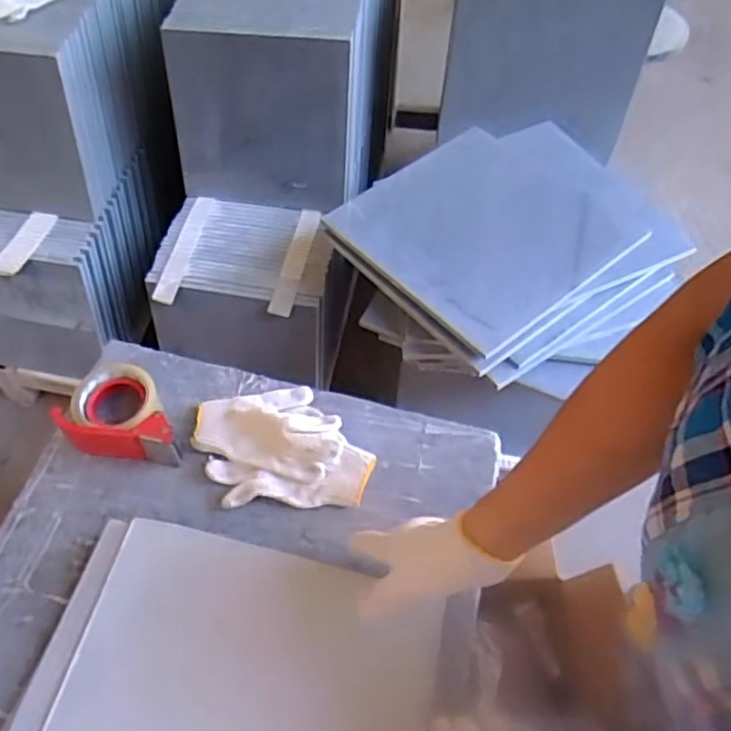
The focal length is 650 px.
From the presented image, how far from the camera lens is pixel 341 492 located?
2.289 feet

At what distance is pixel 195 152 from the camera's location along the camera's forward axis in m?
1.122

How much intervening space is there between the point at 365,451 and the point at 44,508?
36.1 cm

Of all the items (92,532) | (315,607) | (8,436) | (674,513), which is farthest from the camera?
(8,436)

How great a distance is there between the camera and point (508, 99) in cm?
114.0

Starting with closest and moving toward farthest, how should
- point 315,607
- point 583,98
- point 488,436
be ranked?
point 315,607 → point 488,436 → point 583,98

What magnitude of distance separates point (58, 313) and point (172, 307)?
0.865 ft

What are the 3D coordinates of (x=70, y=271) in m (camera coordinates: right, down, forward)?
(-0.542, -0.172, 1.105)

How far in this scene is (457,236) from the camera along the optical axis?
87.8 centimetres

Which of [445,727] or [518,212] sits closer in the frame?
[445,727]

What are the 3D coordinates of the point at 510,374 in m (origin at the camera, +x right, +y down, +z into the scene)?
(0.168, 0.008, 0.820)

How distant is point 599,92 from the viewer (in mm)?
1144

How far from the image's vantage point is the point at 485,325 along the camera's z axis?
31.94 inches

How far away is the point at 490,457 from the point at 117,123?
3.145 feet

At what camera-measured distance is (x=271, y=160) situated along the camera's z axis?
112.1 cm

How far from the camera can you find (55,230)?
1.134 m

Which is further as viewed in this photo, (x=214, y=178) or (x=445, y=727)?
(x=214, y=178)

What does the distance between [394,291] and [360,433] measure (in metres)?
0.200

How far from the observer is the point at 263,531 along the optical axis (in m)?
0.677

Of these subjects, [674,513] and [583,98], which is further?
[583,98]

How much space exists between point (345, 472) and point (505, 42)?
81.0cm

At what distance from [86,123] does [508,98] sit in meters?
0.762

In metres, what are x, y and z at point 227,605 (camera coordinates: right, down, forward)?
(-0.127, 0.210, 0.571)
